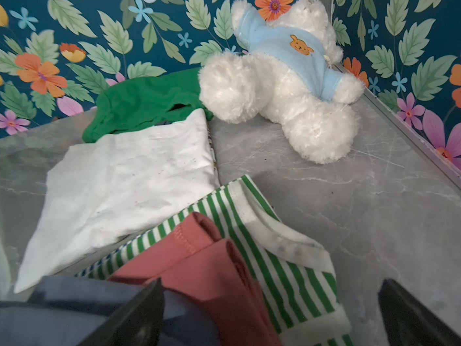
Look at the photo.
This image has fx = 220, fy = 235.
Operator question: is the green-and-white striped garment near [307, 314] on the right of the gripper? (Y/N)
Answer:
Y.
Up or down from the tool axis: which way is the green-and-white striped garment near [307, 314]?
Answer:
It's down in the gripper's frame.
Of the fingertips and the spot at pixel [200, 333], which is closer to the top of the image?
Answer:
The fingertips are nearer the top of the image than the spot at pixel [200, 333].
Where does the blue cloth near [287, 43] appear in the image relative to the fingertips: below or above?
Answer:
In the image, the blue cloth near [287, 43] is above the fingertips.
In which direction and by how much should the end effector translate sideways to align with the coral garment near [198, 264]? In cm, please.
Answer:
Should be 4 cm left.
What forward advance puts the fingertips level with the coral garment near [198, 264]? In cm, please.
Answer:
Still 3 cm.
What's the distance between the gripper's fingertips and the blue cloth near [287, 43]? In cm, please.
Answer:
It's 28 cm.
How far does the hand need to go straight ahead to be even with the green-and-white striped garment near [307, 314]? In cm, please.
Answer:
Still 2 cm.
